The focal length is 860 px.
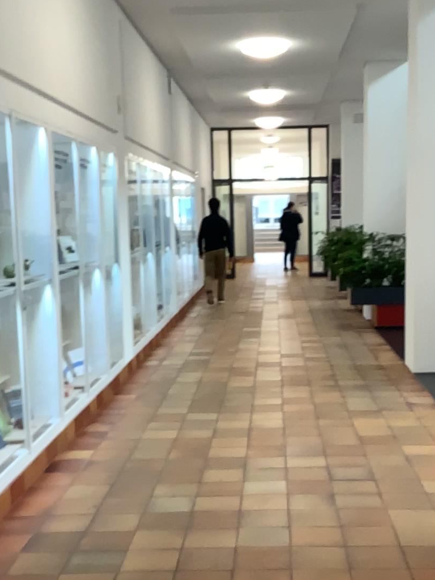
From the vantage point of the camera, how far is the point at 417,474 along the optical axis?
481 cm

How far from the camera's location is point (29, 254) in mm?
5026

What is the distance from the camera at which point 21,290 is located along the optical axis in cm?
494

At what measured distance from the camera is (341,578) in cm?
351

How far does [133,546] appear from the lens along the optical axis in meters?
3.94

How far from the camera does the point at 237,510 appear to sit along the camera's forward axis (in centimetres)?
435

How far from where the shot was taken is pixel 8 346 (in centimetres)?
479

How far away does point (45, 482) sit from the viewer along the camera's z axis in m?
4.89
